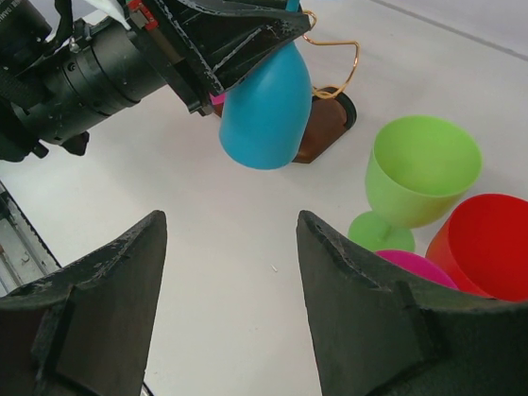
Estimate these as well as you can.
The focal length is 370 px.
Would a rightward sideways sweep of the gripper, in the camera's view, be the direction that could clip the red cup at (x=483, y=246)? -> Yes
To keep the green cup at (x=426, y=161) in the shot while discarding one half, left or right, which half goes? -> Left
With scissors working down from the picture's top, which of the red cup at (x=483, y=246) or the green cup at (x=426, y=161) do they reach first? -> The green cup
